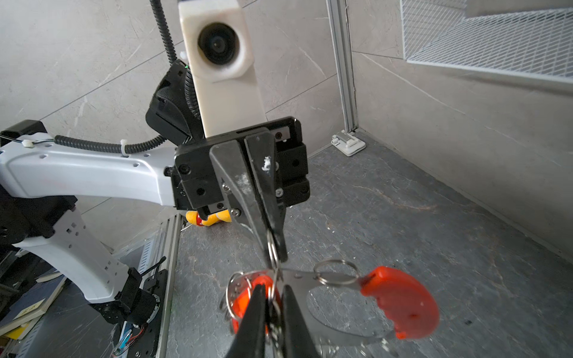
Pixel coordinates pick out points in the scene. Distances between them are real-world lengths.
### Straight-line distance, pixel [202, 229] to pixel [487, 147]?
~71.1 centimeters

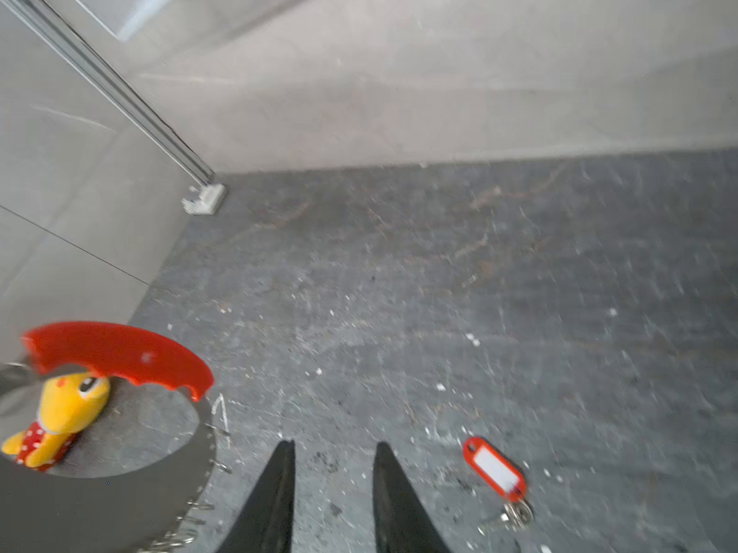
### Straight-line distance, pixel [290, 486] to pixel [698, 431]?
~28.3 centimeters

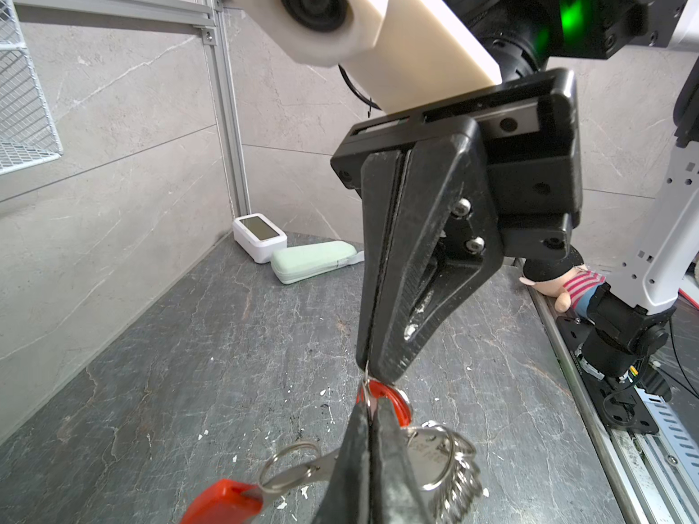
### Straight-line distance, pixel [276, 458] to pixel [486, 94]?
~38.1 centimeters

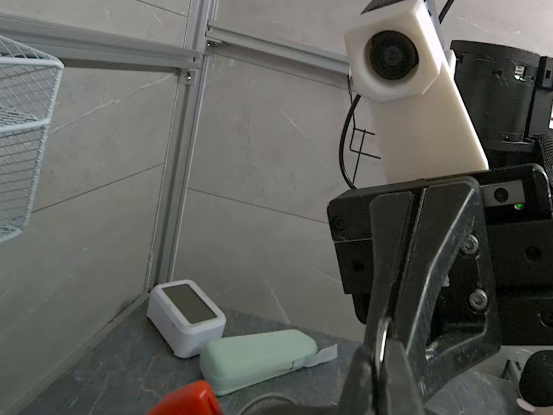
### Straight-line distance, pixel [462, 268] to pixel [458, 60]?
~12.6 centimeters

